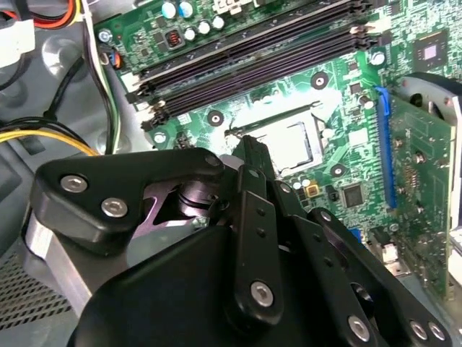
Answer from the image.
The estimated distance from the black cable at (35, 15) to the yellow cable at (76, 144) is 6.8 centimeters.
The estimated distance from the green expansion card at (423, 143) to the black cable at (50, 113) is 24.7 centimeters.
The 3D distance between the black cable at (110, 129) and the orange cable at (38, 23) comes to 7.2 centimeters.
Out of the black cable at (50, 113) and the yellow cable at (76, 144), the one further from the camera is the black cable.
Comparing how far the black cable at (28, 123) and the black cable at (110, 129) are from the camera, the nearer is the black cable at (28, 123).
